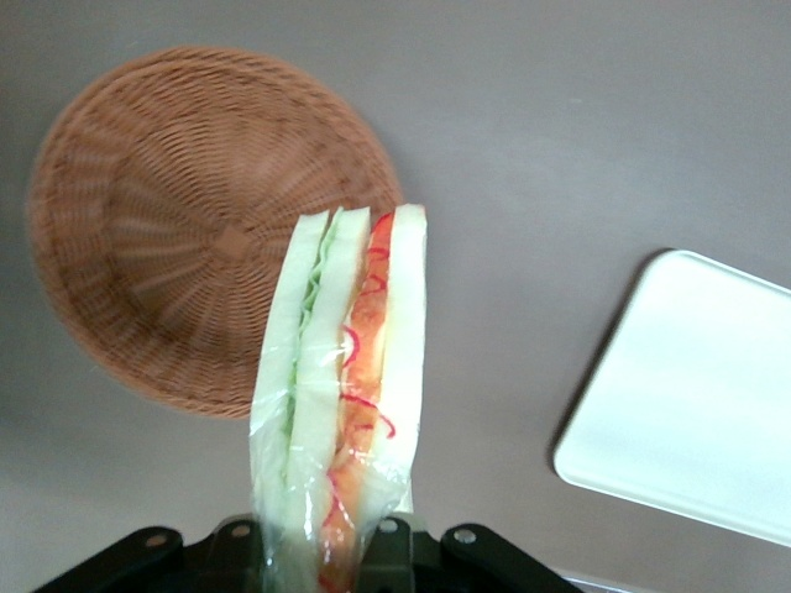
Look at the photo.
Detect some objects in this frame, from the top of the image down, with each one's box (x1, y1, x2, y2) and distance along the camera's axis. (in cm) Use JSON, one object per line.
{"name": "brown wicker basket", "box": [28, 47, 402, 418], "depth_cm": 40.4}
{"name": "white tray", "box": [554, 251, 791, 546], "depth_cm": 50.1}

